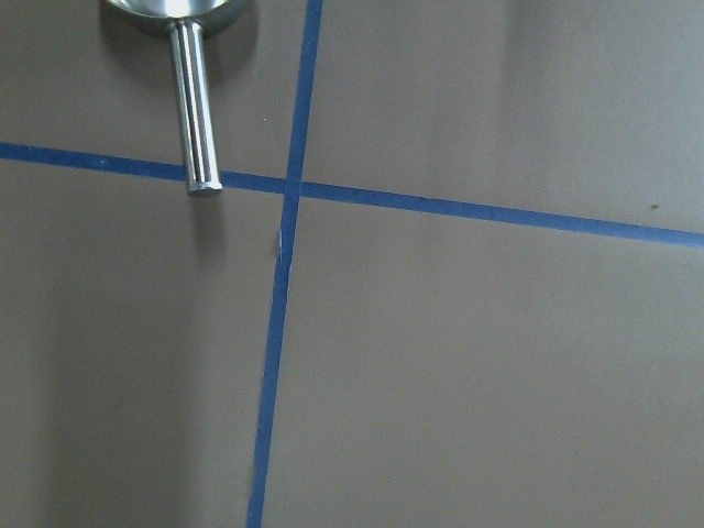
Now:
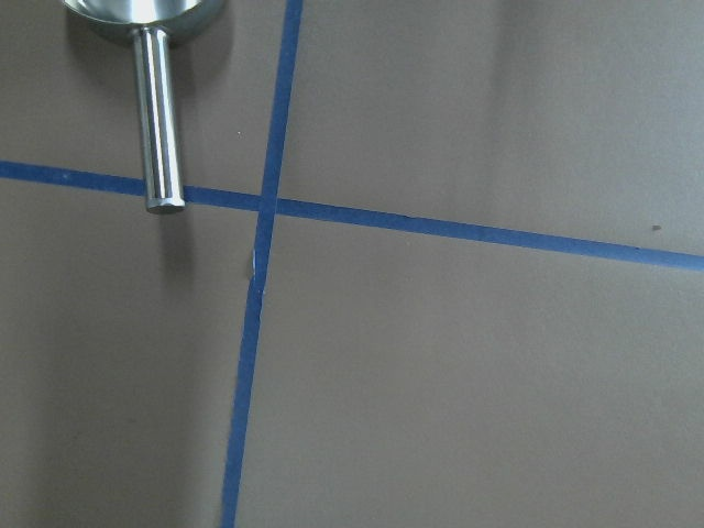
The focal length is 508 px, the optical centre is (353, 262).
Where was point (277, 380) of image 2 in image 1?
[304, 351]
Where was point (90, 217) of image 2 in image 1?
[127, 200]
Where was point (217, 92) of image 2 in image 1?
[244, 81]
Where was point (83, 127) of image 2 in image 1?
[118, 115]
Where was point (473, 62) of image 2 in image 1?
[484, 50]
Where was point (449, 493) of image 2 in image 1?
[462, 453]
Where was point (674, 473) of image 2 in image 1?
[670, 434]
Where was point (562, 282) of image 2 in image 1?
[567, 258]
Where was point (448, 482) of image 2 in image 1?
[461, 443]
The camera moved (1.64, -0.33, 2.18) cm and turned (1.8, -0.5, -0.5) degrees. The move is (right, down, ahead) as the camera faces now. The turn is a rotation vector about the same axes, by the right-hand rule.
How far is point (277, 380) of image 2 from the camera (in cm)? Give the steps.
In image 1: (304, 351)
Lens distortion: small
Corrected for the turn = (304, 351) rotated by (-1.8, 0.5, 0.5) degrees = (307, 367)
Shift in x = 307 − 277 = 30 px
Pixels from centre = 307 − 353 = -46 px
Depth = (focal length × move right − pixels from centre × move ahead) ÷ shift = (508 × 1.64 − (-46) × 2.18) ÷ 30 = (833.12 − (-100.28)) ÷ 30 = 933.4 ÷ 30 = 31.1 cm
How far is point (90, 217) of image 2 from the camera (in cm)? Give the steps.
In image 1: (127, 200)
Lens distortion: small
Corrected for the turn = (127, 200) rotated by (-1.8, 0.5, 0.5) degrees = (134, 214)
Shift in x = 134 − 90 = 44 px
Pixels from centre = 134 − 353 = -219 px
Depth = (focal length × move right − pixels from centre × move ahead) ÷ shift = (508 × 1.64 − (-219) × 2.18) ÷ 44 = (833.12 − (-477.42)) ÷ 44 = 1310.54 ÷ 44 = 29.8 cm
